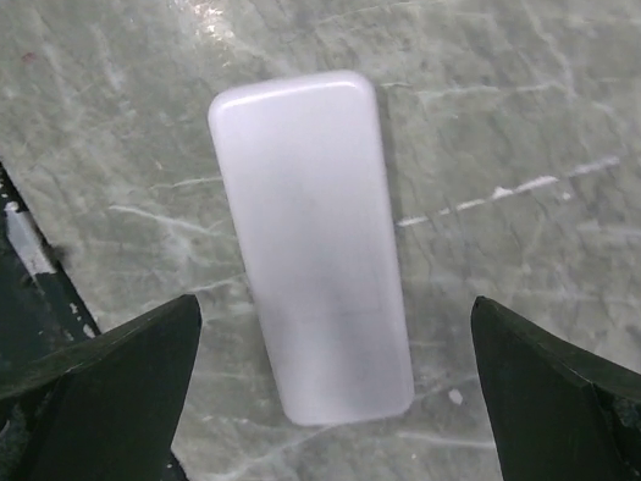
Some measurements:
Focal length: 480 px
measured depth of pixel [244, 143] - 6.1 inches
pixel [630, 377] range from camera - 3.2 inches
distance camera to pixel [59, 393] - 3.3 inches
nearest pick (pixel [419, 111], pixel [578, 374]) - pixel [578, 374]
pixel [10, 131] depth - 7.0 inches
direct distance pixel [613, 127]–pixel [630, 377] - 4.4 inches
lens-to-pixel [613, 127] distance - 6.4 inches
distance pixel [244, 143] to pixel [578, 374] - 4.5 inches
